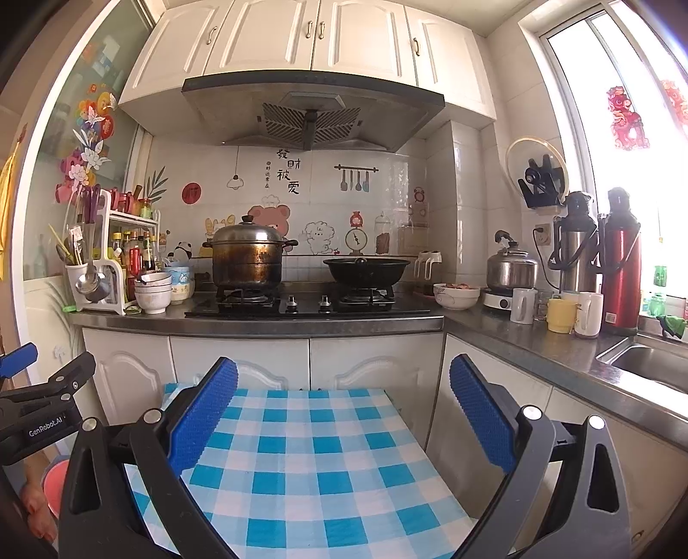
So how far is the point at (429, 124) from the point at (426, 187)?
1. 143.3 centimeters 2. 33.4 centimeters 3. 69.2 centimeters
2
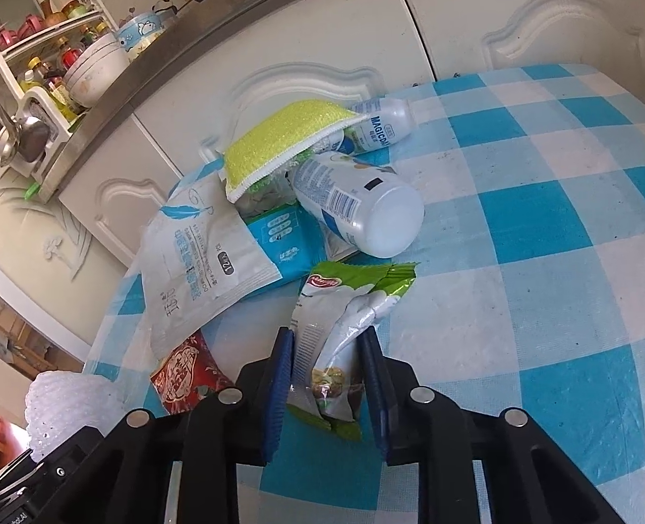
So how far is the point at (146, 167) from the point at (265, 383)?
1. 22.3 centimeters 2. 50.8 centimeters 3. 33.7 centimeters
2
